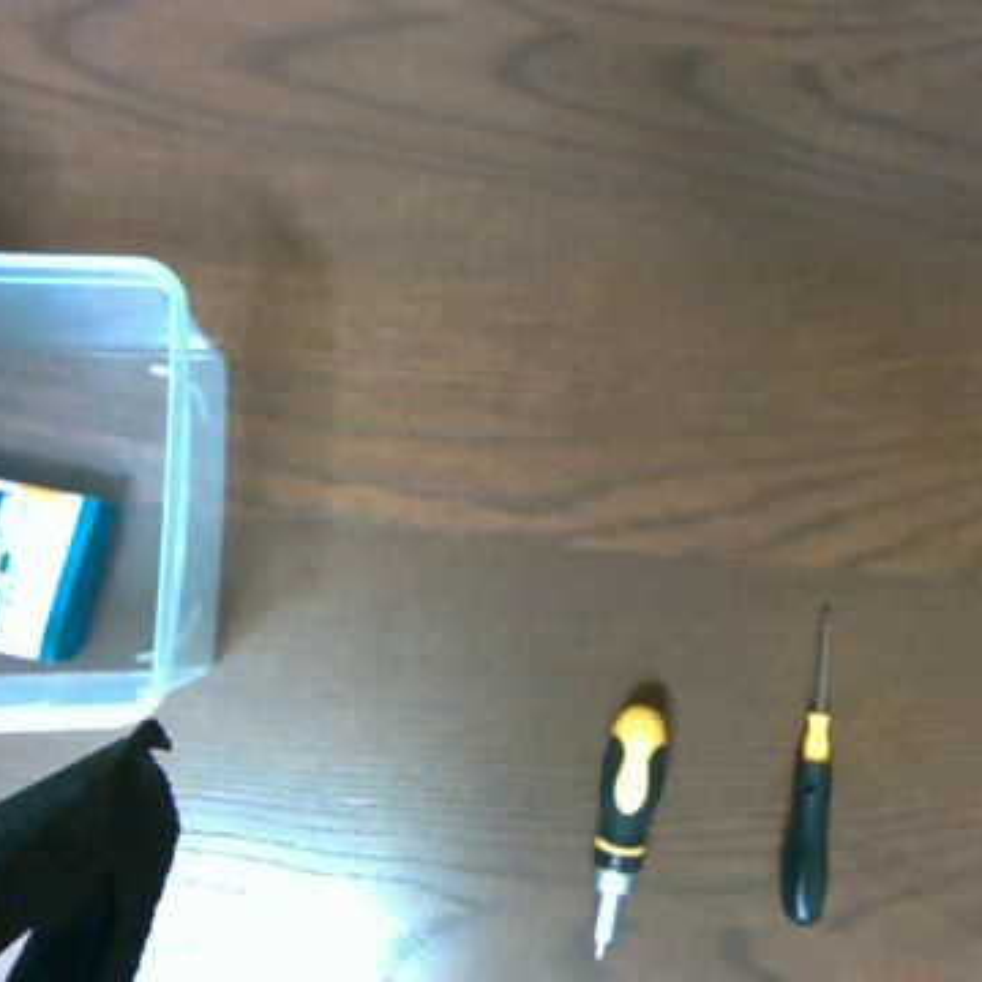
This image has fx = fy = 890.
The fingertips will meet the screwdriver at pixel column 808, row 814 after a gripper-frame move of 107 mm right, 253 mm down and 255 mm forward.
